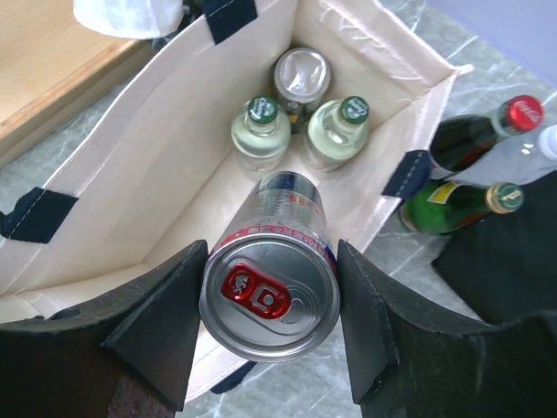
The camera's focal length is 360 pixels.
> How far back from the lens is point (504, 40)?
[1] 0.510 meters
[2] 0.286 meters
[1]
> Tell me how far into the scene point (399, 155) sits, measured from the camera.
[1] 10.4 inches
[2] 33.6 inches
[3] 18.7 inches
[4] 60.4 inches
[1]
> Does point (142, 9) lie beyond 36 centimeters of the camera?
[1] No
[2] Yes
[1]
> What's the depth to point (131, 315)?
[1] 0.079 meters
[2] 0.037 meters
[1]
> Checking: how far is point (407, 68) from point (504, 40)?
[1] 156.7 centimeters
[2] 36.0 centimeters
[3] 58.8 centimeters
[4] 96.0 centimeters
[2]
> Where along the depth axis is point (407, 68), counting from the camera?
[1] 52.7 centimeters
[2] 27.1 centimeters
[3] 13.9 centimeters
[2]
